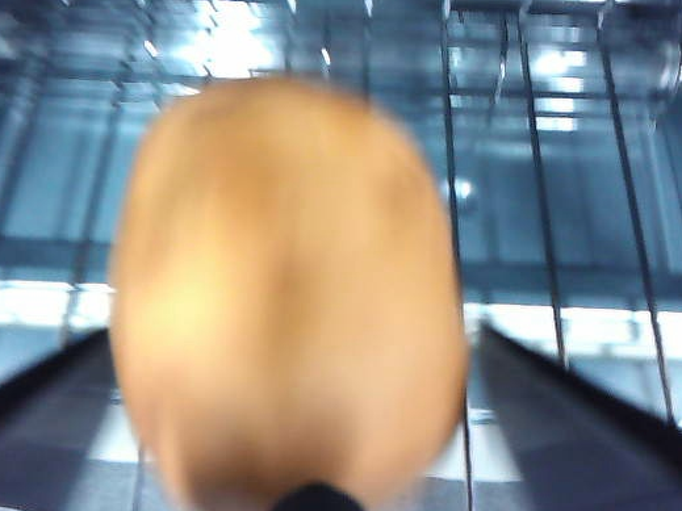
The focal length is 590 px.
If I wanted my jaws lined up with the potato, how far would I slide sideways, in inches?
0.1 inches to the left
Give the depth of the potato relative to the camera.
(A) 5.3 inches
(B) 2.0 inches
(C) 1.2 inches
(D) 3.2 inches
(D) 3.2 inches
